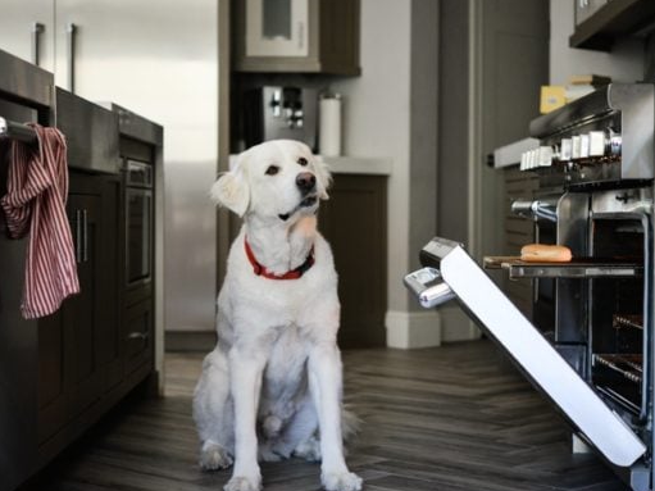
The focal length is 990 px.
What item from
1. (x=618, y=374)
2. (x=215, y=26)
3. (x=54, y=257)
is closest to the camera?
(x=54, y=257)

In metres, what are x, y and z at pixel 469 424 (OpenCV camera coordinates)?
(0.52, 0.65, 3.61)

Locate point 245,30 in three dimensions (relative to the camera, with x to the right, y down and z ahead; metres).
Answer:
(-0.46, -1.22, 5.61)

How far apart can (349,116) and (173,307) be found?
1.54 m

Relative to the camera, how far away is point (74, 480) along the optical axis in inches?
114

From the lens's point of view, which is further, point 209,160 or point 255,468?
point 209,160

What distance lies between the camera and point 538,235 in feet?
11.7

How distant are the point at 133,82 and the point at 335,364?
2952 millimetres

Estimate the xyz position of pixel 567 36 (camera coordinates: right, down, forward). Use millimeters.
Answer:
(1134, -989, 4684)

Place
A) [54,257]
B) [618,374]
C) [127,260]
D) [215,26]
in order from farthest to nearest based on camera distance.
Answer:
[215,26]
[127,260]
[618,374]
[54,257]

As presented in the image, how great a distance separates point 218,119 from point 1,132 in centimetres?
341

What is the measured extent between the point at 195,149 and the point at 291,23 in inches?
36.6

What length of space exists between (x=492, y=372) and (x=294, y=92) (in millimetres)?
1979

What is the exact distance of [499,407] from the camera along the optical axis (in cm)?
394

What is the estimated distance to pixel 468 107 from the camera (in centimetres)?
601

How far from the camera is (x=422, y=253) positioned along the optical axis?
7.59 ft

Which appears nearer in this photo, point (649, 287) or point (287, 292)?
point (649, 287)

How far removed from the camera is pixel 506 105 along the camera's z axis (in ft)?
20.0

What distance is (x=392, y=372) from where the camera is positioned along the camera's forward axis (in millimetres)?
4782

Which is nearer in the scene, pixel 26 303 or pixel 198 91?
pixel 26 303

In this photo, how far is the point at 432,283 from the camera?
86.9 inches

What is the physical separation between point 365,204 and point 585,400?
11.6ft

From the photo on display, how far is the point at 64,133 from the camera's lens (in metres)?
2.71
